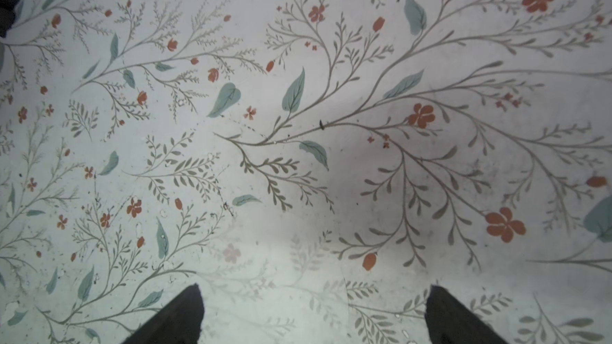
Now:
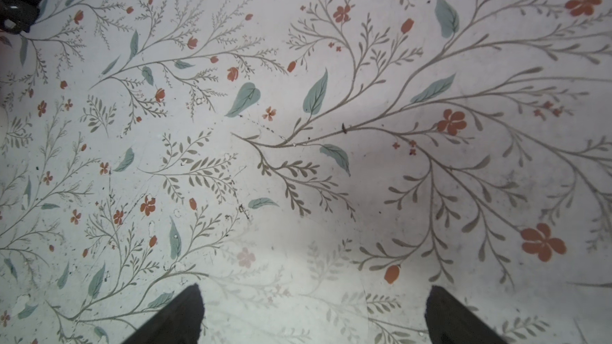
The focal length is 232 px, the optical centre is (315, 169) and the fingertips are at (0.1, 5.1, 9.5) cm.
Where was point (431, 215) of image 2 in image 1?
[404, 204]
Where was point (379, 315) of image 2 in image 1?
[358, 301]
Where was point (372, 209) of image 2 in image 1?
[350, 201]
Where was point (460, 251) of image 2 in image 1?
[431, 236]
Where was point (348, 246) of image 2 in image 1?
[328, 237]
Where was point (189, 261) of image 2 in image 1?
[176, 259]
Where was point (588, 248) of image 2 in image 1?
[544, 228]
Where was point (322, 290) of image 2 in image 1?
[305, 280]
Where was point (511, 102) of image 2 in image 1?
[475, 95]
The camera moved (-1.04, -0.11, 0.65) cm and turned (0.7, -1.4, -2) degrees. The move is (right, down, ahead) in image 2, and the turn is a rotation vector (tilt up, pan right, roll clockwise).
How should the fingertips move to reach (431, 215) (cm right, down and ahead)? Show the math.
Match in image 1: (404, 204)
Lens distortion: small
With the camera's turn undone = (404, 204) rotated by (-0.7, 1.4, 2) degrees = (409, 210)
Disparity in x = 409 − 431 = -22 px
Pixels from centre = 409 − 315 = 94 px
Depth = (focal length × move right − pixels from centre × move ahead) / disparity = (232 × (-1.04) − 94 × 0.65) / (-22) = (-241.28 − 61.1) / (-22) = -302.38 / (-22) = 13.7 cm
Right of the camera ≈ 6.9 cm
Down from the camera ≈ 2.5 cm
Offset = (right, down, depth) − fingertips = (6.9, 2.5, 13.7) − (0.1, 5.1, 9.5) = (6.8, -2.6, 4.2) cm
If I closed now, would that point be between the fingertips? no
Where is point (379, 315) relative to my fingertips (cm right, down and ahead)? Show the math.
Match in image 1: (358, 301)
Lens distortion: small
With the camera's turn undone = (358, 301) rotated by (-0.7, 1.4, 2) degrees = (359, 307)
Disparity in x = 359 − 379 = -20 px
Pixels from centre = 359 − 315 = 44 px
Depth = (focal length × move right − pixels from centre × move ahead) / disparity = (232 × (-1.04) − 44 × 0.65) / (-20) = (-241.28 − 28.6) / (-20) = -269.88 / (-20) = 13.5 cm
Right of the camera ≈ 3.8 cm
Down from the camera ≈ 8.0 cm
Offset = (right, down, depth) − fingertips = (3.8, 8.0, 13.5) − (0.1, 5.1, 9.5) = (3.7, 2.9, 4.0) cm
If I closed now, would that point be between the fingertips? no
